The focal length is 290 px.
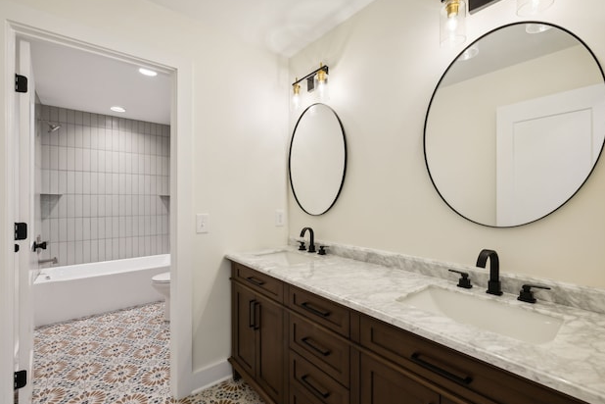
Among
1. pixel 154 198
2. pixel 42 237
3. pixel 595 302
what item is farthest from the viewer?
pixel 154 198

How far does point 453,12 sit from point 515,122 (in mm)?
562

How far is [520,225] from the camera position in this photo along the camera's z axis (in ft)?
3.85

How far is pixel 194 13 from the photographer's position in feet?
6.19

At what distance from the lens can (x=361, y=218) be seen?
6.07 feet

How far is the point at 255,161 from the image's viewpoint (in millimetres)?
2238

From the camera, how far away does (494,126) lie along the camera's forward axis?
124 cm

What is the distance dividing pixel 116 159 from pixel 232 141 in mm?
2851

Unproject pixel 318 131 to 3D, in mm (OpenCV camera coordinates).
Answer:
(121, -520, 2144)

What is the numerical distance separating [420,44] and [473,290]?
125 centimetres

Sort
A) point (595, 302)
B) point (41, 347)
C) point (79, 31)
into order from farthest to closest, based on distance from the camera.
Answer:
1. point (41, 347)
2. point (79, 31)
3. point (595, 302)

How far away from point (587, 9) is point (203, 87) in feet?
6.38

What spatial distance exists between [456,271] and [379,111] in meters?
0.99

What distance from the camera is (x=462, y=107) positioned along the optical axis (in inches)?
53.3

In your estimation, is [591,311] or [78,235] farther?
[78,235]

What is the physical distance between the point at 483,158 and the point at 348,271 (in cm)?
86

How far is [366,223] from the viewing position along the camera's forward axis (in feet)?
5.96

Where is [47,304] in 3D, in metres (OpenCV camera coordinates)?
(-2.56, 1.03, 2.92)

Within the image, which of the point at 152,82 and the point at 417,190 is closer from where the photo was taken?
the point at 417,190

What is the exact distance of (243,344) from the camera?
194cm

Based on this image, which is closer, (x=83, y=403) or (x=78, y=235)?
(x=83, y=403)

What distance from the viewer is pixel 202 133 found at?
77.2 inches

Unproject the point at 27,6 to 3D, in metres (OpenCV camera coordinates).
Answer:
(-1.34, -0.95, 1.43)
